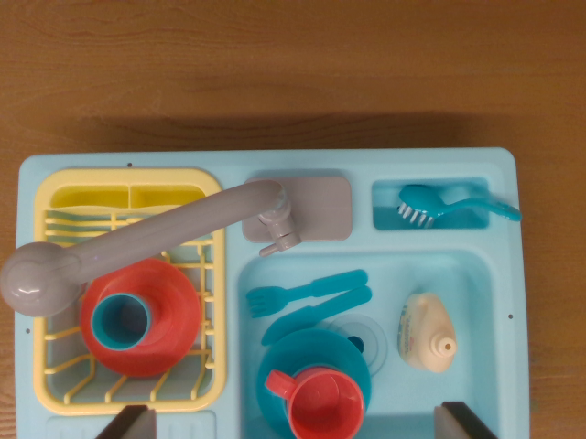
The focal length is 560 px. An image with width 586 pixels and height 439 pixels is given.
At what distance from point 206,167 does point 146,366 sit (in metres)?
0.174

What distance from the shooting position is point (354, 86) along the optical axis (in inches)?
21.32

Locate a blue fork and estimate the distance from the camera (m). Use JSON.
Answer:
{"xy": [307, 291], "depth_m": 0.491}

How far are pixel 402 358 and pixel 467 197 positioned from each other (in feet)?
0.482

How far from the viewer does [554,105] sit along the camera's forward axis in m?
0.546

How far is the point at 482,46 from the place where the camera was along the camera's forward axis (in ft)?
1.797

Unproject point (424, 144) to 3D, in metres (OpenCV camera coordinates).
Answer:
(0.123, -0.078, 0.540)

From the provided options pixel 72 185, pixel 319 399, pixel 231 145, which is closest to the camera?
pixel 72 185

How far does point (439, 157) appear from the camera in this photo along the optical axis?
1.441ft

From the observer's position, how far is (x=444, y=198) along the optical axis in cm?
47.6

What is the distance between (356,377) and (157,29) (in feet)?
1.225

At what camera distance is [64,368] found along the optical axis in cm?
43.5

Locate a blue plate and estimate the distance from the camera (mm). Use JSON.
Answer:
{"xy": [316, 358], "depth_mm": 478}

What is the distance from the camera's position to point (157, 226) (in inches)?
9.70

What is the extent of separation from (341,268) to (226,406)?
152 mm

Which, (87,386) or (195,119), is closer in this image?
(87,386)

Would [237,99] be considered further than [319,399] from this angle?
Yes

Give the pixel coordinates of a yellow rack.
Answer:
[206,274]

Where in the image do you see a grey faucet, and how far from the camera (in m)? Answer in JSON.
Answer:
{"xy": [137, 245], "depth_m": 0.242}

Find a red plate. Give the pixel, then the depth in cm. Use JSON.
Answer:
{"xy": [169, 315], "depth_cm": 47.0}

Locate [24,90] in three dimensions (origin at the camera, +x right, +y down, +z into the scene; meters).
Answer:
(-0.259, -0.129, 0.536)

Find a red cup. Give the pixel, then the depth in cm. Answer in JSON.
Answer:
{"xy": [322, 401], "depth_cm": 45.7}

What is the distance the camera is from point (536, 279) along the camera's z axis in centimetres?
53.9
